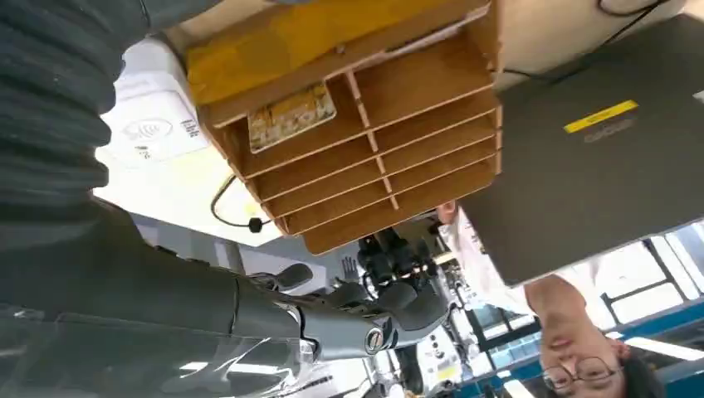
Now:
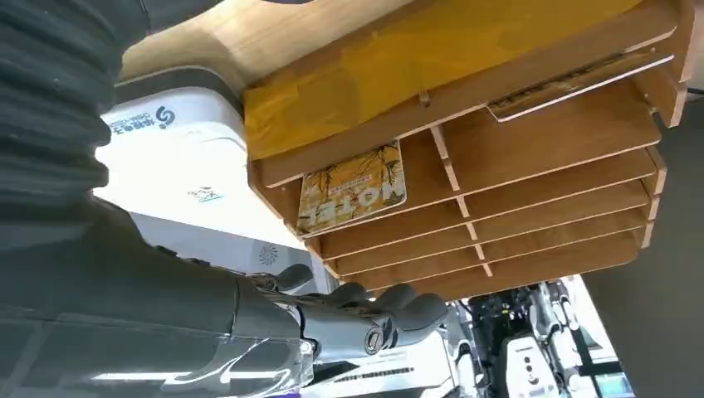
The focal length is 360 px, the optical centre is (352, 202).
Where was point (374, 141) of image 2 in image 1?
[305, 81]
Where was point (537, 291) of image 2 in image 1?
[435, 276]
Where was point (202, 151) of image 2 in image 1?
[145, 103]
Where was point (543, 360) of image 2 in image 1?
[446, 337]
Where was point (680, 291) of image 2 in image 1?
[522, 204]
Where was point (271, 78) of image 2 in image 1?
[210, 39]
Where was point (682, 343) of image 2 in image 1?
[526, 237]
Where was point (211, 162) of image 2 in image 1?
[151, 116]
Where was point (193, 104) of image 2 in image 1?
[143, 54]
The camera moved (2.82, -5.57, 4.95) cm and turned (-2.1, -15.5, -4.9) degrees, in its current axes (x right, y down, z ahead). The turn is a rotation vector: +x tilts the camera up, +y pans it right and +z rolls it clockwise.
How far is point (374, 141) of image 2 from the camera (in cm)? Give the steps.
Same point in image 1: (305, 81)
Lens distortion: small
Without the rotation = (305, 81) rotated by (2.1, 15.5, 4.9) degrees = (414, 66)
Parallax in y = 66 − 141 = -75 px
Pixels from centre = 66 − 202 = -136 px
Depth = (focal length × move down − pixels from centre × move ahead) ÷ parallax = (360 × (-5.57) − (-136) × 4.95) ÷ (-75) = (-2005.2 − (-673.2)) ÷ (-75) = -1332 ÷ (-75) = 17.8 cm
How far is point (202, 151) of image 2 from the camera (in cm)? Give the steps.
Same point in image 1: (145, 103)
Lens distortion: small
Without the rotation = (145, 103) rotated by (2.1, 15.5, 4.9) degrees = (267, 88)
Parallax in x = 267 − 202 = 65 px
Pixels from centre = 267 − 352 = -85 px
Depth = (focal length × move right − pixels from centre × move ahead) ÷ parallax = (360 × 2.82 − (-85) × 4.95) ÷ 65 = (1015.2 − (-420.75)) ÷ 65 = 1435.95 ÷ 65 = 22.1 cm
